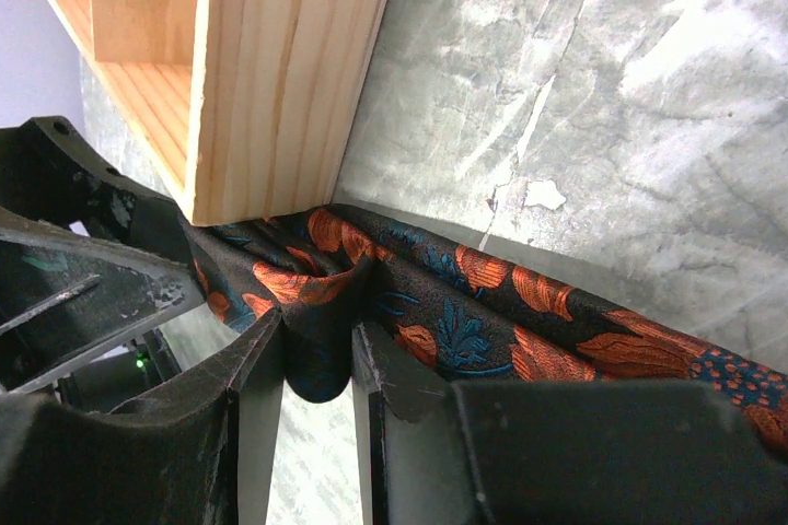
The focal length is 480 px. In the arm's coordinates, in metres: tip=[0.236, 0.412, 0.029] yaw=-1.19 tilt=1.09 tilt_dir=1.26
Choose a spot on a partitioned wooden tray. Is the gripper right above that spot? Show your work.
Partitioned wooden tray: pixel (231, 76)
Where the gripper would land: (363, 308)
Offset right in the picture: about 0.004 m
Offset up in the picture: about 0.070 m
Picture right, in the arm's axes = (cos(yaw), sin(yaw)) = (cos(-1.19), sin(-1.19)) = (0.372, -0.928)
Picture up, in the arm's axes = (-sin(yaw), cos(yaw)) = (0.928, 0.372)
Move = offset right * picture right + offset up * picture up = 0.004 * (0.372, -0.928) + 0.070 * (0.928, 0.372) = (0.066, 0.022) m
Target = tip + move = (0.236, 0.412) + (0.066, 0.022) = (0.302, 0.434) m
Length of the move = sqrt(0.066^2 + 0.022^2) = 0.070 m
Lined up (within 0.02 m)? 0.070 >= 0.02, so no
